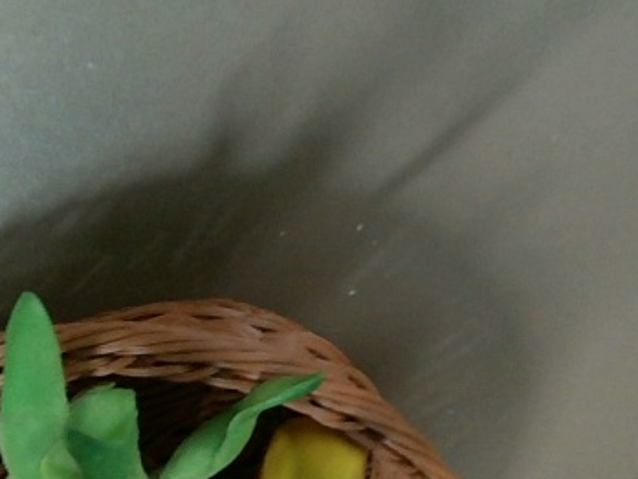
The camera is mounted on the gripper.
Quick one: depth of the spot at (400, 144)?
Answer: roughly 25.4 centimeters
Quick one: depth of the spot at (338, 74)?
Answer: roughly 24.3 centimeters
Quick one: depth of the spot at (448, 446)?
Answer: roughly 32.6 centimeters
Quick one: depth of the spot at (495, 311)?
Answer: roughly 28.9 centimeters
